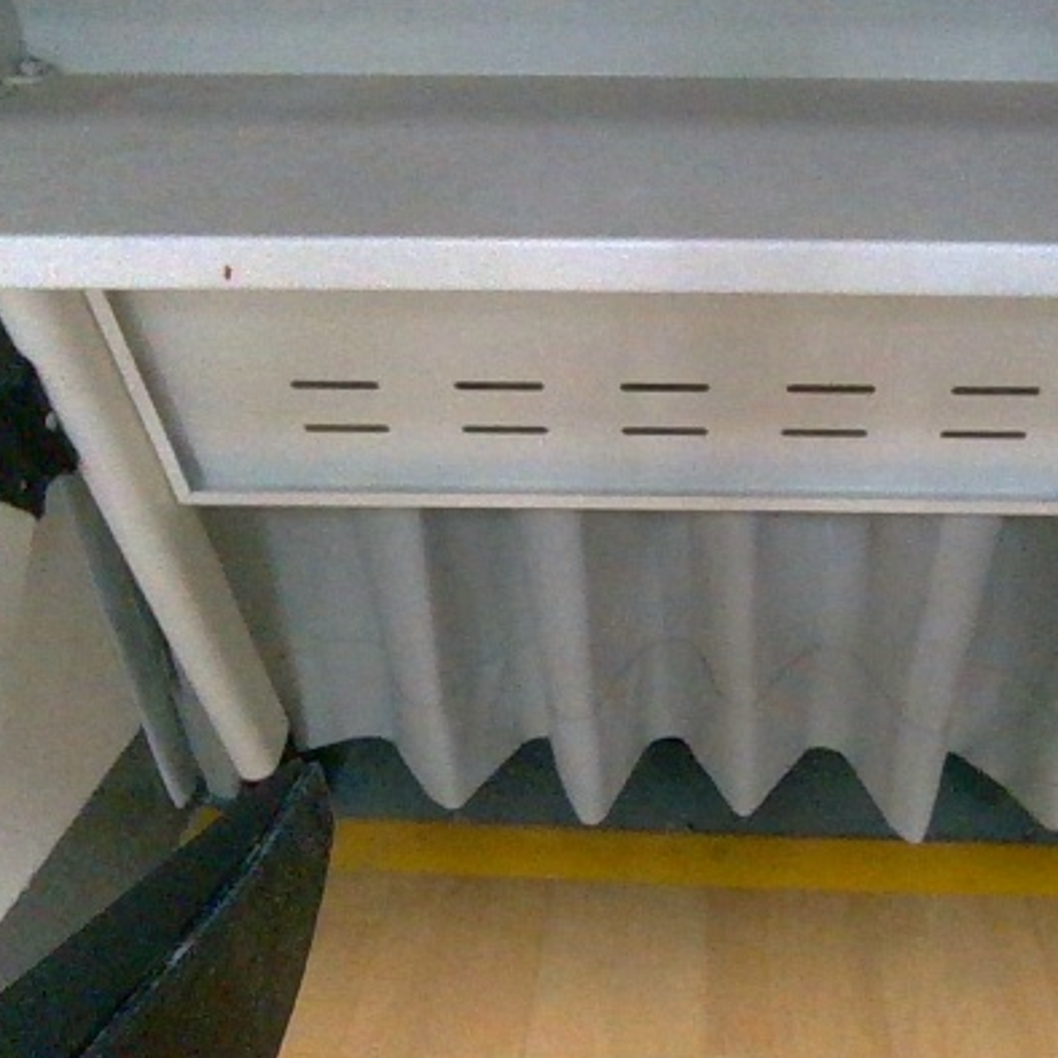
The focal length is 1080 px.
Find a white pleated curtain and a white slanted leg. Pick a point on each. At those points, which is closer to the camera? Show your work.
White pleated curtain: at (812, 653), depth ~ 76.3 cm
White slanted leg: at (154, 557), depth ~ 59.8 cm
Comparison: 59.8 < 76.3
Closer to the camera: white slanted leg
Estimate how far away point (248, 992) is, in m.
0.083
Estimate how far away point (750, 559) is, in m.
0.698
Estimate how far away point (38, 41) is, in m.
0.521
